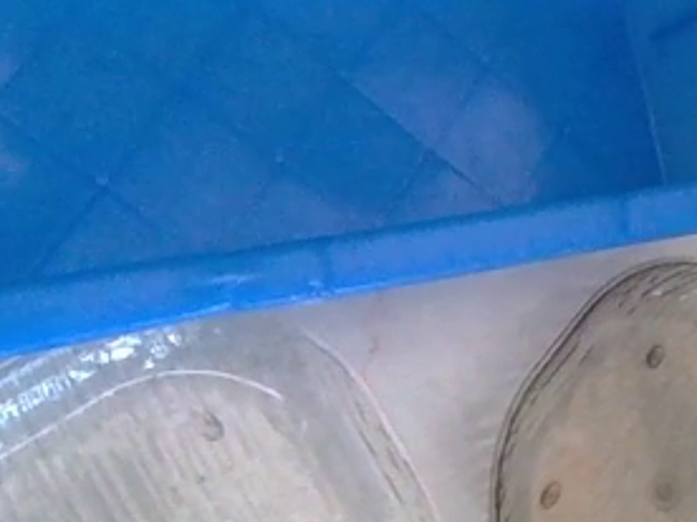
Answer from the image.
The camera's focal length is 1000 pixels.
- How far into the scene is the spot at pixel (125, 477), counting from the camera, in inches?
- 10.7 inches
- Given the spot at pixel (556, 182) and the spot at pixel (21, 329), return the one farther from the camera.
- the spot at pixel (556, 182)
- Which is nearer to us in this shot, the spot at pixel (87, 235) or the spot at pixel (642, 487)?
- the spot at pixel (87, 235)
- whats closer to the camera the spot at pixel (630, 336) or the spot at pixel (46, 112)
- the spot at pixel (46, 112)
